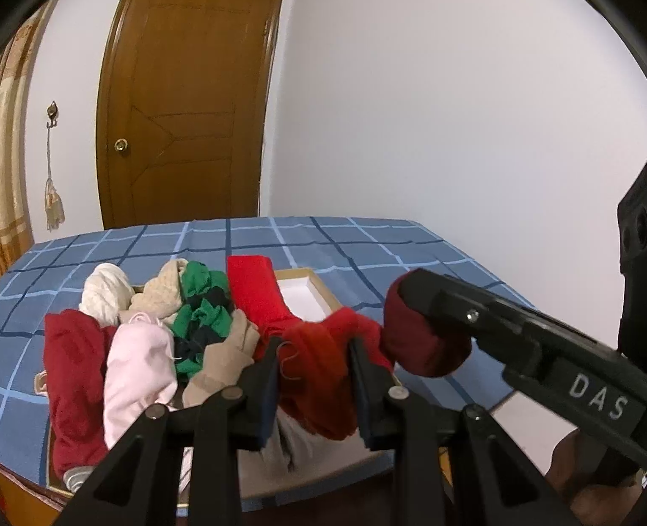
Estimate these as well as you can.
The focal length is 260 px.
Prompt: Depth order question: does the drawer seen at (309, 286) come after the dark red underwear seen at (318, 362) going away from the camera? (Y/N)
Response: Y.

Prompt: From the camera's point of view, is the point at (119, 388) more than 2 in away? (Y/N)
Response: Y.

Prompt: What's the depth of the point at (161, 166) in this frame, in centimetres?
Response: About 103.2 cm from the camera.

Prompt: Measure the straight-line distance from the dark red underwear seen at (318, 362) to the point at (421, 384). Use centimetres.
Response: Around 18.8 cm.

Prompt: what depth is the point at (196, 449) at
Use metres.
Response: 0.046 m.

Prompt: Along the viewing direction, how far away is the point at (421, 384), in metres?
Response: Looks like 0.228 m.

